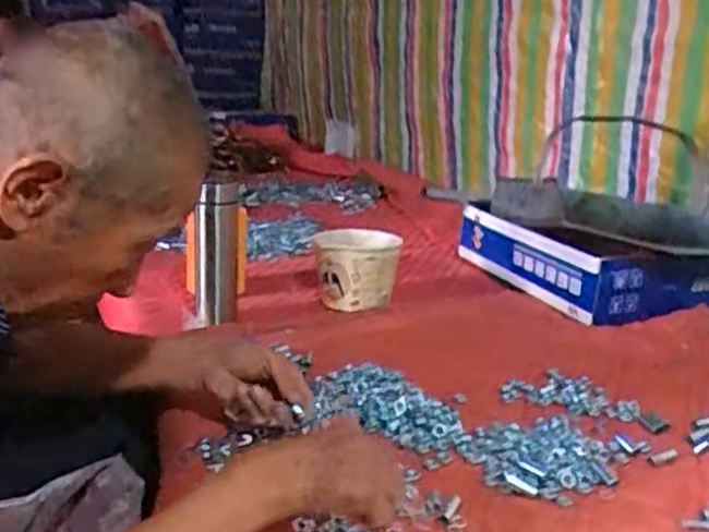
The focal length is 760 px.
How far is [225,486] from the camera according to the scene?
56.4 cm

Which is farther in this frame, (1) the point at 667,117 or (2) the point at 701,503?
(1) the point at 667,117

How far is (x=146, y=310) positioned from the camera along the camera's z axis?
1.25 m

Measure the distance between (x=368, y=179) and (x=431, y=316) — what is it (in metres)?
1.26

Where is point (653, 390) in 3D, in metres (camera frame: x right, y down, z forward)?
(0.399, 0.166, 1.007)

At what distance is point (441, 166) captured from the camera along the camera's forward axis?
88.76 inches

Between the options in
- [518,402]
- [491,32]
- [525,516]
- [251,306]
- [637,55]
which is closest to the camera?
[525,516]

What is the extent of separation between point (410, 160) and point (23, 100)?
6.653ft

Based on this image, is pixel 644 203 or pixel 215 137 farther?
pixel 215 137

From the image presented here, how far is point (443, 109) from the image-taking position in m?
2.14

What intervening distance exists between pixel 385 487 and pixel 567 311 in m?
0.70

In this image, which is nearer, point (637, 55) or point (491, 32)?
point (637, 55)

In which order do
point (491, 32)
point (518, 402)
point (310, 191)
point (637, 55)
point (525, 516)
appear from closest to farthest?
point (525, 516), point (518, 402), point (637, 55), point (491, 32), point (310, 191)

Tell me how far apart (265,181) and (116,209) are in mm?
1604

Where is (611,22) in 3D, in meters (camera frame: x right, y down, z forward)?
(0.501, -0.475, 1.474)

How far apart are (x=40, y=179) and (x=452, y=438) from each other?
519 millimetres

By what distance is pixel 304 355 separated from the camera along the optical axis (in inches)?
40.06

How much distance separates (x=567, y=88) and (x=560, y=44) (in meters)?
0.11

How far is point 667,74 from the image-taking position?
1365 mm

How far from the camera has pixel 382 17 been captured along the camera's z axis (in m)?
2.72

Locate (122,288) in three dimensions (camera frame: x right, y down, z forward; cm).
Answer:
(-19.3, 1.9, 62.8)

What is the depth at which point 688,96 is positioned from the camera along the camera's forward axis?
1.31 meters

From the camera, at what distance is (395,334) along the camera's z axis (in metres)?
1.16
